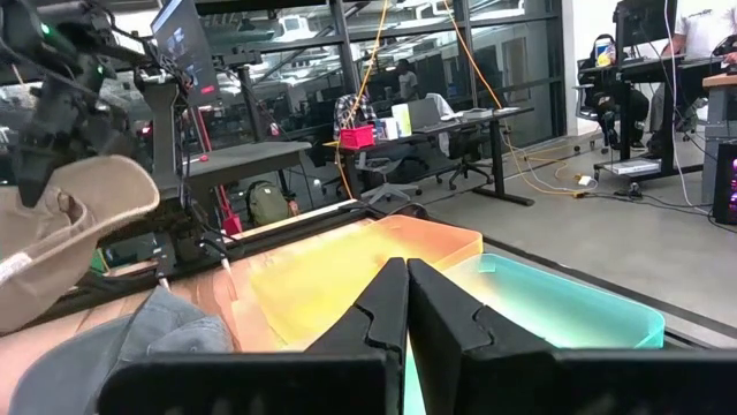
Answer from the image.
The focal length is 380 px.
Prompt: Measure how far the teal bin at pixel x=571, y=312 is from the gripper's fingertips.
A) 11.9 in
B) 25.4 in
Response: A) 11.9 in

